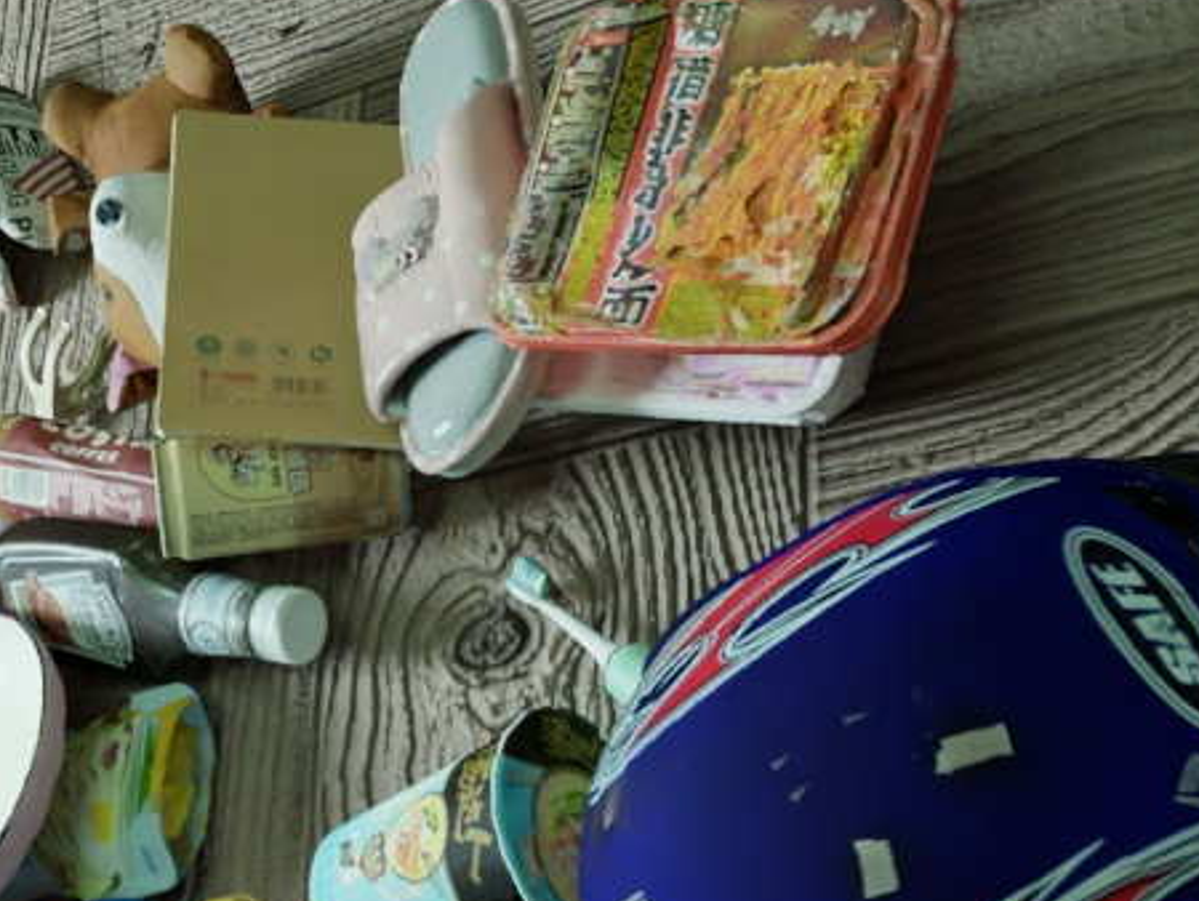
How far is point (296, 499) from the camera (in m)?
1.114
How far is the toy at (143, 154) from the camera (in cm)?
126.8
